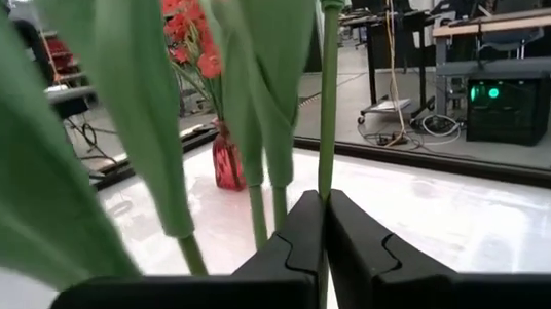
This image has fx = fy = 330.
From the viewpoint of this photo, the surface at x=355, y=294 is 0.07 m away.
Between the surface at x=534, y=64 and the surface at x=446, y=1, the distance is 0.99 m.
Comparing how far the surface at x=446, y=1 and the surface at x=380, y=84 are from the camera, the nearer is the surface at x=446, y=1.
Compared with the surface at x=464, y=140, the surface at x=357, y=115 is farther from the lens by 1.01 m.
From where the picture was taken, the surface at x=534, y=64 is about 2.33 m away.
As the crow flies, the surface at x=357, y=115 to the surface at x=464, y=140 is 1.22 m.
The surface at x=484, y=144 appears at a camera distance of 2.42 m.
